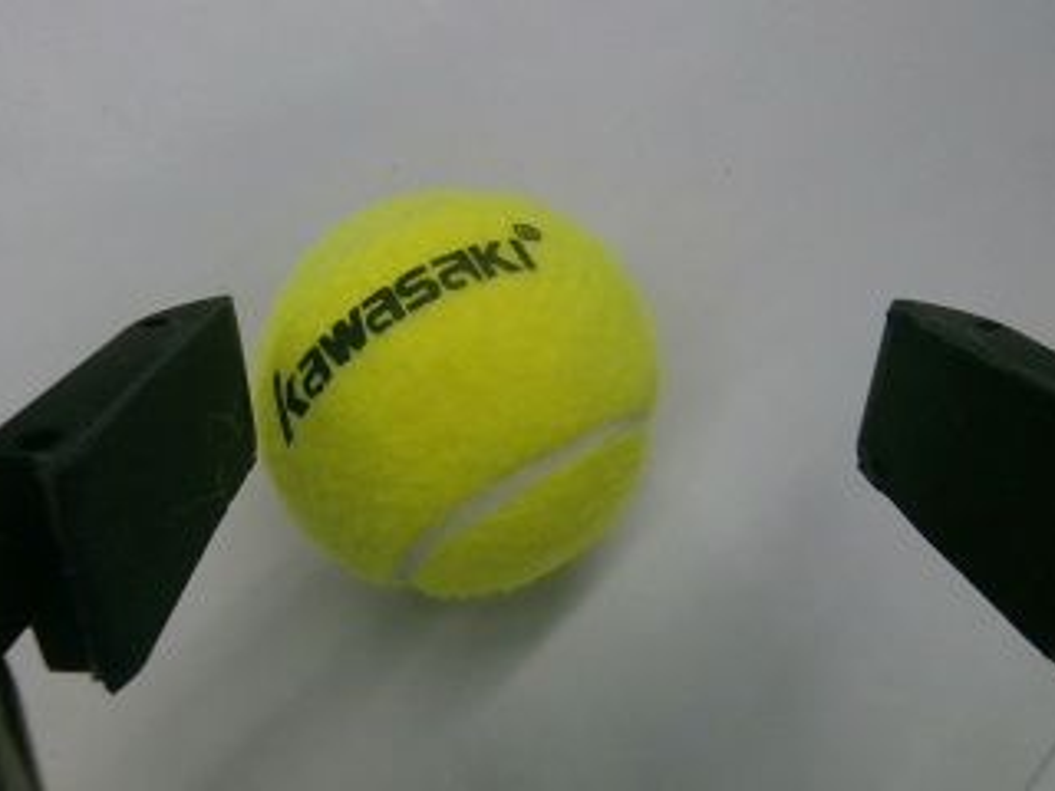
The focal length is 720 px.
To pick up the tennis ball, how wide is it across?
A) 2 inches
B) 3 inches
A
From the camera, how far is the tennis ball?
A) 6 inches
B) 2 inches
C) 1 inch
D) 4 inches
D
